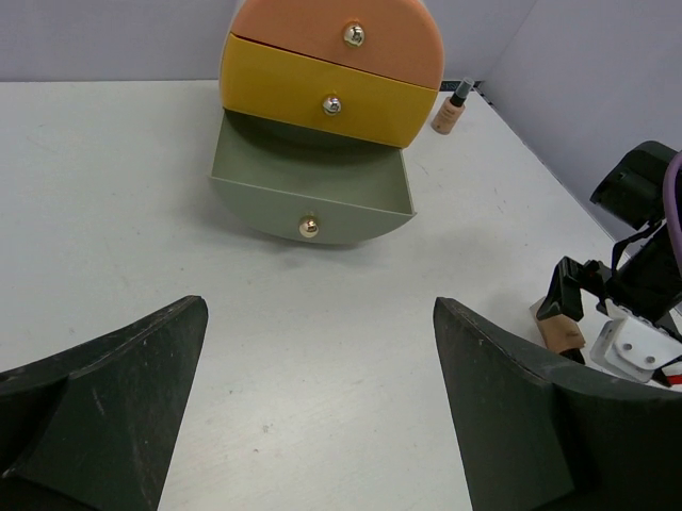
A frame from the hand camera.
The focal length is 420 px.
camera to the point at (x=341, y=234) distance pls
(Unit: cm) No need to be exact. about 46 centimetres
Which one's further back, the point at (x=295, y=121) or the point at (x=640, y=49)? the point at (x=640, y=49)
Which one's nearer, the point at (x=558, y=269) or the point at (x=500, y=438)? the point at (x=500, y=438)
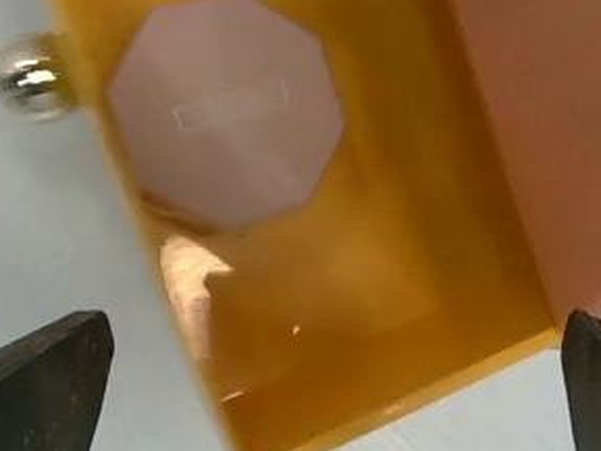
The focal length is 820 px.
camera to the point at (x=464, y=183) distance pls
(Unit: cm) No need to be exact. about 27 centimetres
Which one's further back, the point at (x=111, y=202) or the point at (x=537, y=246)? the point at (x=111, y=202)
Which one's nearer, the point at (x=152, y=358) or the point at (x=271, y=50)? the point at (x=271, y=50)
